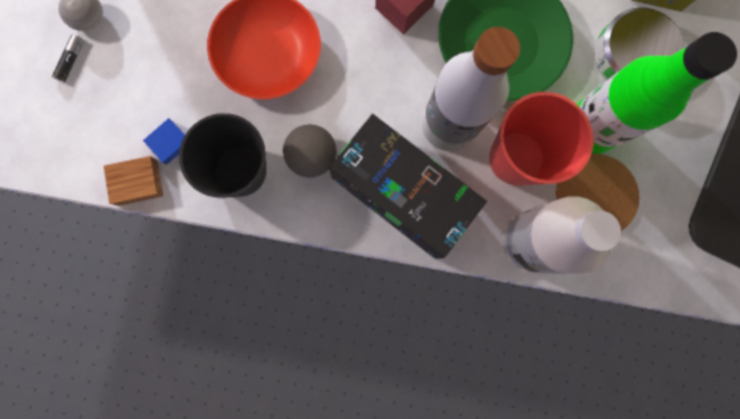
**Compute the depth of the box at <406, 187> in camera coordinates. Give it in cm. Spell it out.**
fifty-eight centimetres

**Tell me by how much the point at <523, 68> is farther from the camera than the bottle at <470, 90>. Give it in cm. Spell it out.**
eighteen centimetres

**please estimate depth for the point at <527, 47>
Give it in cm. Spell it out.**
sixty-seven centimetres

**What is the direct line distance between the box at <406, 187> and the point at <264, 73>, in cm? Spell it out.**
twenty-one centimetres

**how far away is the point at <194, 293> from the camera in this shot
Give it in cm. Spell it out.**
one hundred thirty-five centimetres

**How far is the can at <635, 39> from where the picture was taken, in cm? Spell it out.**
sixty-four centimetres

